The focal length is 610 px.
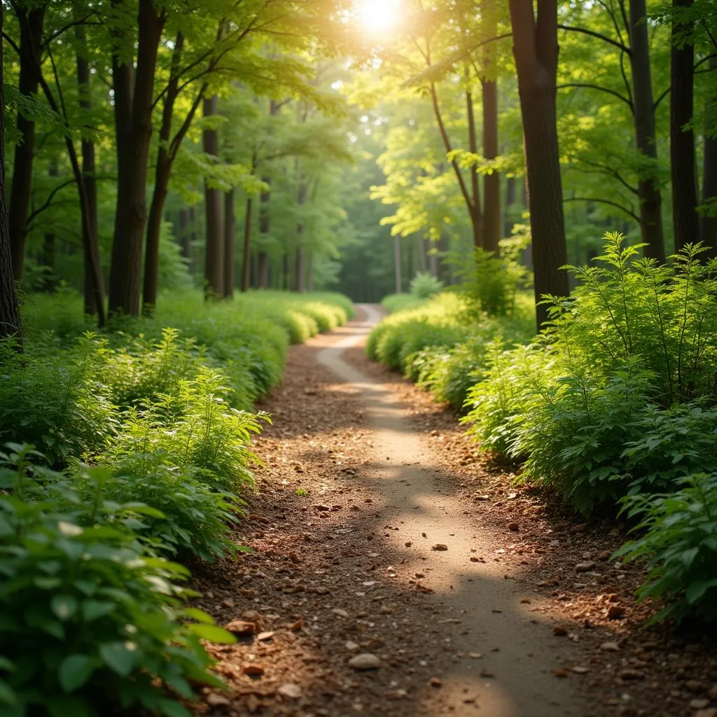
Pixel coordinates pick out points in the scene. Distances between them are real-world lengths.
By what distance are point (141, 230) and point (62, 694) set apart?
32.5ft

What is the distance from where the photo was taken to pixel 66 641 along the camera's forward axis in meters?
2.44

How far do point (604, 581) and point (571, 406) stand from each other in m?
1.71

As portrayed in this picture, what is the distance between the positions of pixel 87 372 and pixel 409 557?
144 inches

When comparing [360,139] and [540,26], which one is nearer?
[540,26]

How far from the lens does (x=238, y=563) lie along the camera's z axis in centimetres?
456

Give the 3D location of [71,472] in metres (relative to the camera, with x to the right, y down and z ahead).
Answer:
(-2.02, 0.80, 4.33)

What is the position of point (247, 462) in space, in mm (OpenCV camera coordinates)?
(-1114, 1044, 6168)

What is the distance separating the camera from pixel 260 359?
11.2m

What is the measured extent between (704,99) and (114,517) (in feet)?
37.6

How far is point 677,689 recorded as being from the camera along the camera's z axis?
3.02 meters

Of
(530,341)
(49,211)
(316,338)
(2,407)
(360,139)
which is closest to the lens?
(2,407)

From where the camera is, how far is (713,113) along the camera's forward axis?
27.6 feet

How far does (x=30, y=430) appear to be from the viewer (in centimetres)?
501

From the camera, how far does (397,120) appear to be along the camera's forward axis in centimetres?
2811

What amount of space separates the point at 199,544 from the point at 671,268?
16.3ft

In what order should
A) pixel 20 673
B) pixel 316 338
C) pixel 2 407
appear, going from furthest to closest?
pixel 316 338
pixel 2 407
pixel 20 673

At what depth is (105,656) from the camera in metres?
2.18

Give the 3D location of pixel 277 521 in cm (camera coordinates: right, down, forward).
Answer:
(-73, 147, 552)

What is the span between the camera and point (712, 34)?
7836mm

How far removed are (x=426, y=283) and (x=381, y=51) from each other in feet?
89.7

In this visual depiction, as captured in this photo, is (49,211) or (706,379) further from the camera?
(49,211)
